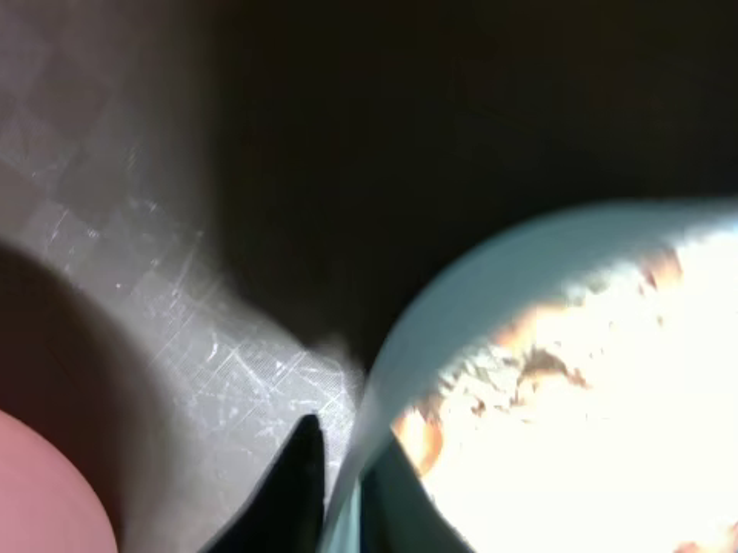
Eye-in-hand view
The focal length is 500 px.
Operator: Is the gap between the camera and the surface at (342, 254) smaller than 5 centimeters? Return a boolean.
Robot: false
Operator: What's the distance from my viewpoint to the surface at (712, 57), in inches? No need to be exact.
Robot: 4 inches
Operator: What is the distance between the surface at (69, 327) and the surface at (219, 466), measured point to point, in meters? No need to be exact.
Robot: 0.05 meters
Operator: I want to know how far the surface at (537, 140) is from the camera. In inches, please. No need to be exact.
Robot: 4 inches
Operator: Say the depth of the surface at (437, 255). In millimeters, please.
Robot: 106 millimeters
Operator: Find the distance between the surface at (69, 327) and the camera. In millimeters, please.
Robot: 106 millimeters
